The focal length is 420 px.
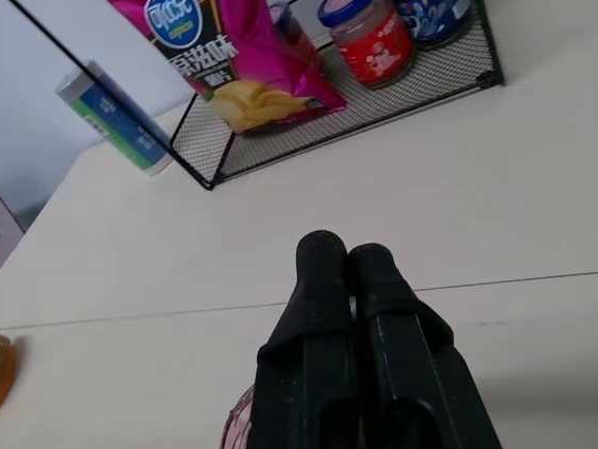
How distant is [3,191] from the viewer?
1.037m

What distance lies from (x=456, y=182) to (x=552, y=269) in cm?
8.5

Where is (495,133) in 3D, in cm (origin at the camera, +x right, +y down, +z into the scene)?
(12.9, -6.0, 27.4)

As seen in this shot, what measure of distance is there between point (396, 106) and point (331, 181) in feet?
0.271

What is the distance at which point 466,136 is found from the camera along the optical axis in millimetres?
286

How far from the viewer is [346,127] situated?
1.204 ft

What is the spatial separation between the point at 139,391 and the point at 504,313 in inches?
10.25

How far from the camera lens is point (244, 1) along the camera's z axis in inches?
12.67

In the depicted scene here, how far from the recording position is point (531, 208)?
227 millimetres

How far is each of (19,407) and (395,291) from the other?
0.459 meters

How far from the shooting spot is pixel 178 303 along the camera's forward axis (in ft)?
1.160

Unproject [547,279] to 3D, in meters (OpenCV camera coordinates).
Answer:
(0.120, 0.027, 0.199)

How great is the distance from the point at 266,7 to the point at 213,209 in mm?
187

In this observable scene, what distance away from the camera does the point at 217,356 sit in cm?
28.8

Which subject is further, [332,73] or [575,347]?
[332,73]

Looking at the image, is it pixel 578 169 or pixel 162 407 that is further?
pixel 162 407

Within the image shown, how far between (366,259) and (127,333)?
335 millimetres

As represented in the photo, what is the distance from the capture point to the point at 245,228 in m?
0.365

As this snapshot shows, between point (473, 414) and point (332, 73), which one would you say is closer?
point (473, 414)

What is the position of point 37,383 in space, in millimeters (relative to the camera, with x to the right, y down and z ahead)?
(-256, 155, 403)

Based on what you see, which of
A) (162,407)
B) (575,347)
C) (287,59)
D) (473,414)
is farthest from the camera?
(287,59)

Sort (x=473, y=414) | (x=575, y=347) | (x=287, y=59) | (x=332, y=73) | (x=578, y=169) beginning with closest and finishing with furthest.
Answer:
1. (x=473, y=414)
2. (x=575, y=347)
3. (x=578, y=169)
4. (x=287, y=59)
5. (x=332, y=73)

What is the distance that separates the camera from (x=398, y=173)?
0.302 meters
